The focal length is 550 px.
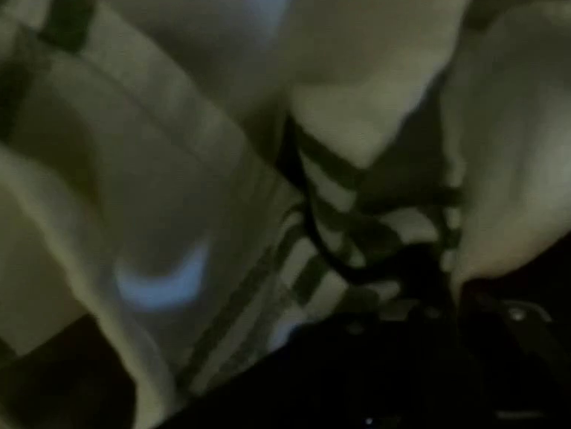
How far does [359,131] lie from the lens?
140 millimetres

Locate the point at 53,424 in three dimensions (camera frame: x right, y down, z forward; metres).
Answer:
(-0.077, 0.070, 0.188)

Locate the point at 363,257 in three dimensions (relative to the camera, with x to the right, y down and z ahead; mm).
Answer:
(21, 12, 145)

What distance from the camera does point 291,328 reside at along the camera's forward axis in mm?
152

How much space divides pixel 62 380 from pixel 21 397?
13 mm

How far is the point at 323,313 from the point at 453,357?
1.86 inches

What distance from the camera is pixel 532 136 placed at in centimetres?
13.6

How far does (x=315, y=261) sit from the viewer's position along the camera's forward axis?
0.480ft

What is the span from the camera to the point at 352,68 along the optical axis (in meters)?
0.145

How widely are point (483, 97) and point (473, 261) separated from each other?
0.045m

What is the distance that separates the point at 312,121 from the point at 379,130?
1.8cm

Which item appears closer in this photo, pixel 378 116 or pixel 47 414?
pixel 378 116

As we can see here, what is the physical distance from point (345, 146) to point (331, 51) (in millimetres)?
25

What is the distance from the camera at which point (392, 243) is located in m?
0.145

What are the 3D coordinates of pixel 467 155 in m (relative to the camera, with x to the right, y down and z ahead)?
(0.051, -0.017, 0.148)

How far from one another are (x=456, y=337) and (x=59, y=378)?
141 millimetres

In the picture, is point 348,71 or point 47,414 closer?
point 348,71

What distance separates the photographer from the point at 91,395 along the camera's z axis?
19.7 cm

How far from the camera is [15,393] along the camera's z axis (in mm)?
184

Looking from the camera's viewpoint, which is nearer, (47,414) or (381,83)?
(381,83)

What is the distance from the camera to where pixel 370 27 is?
0.455 ft
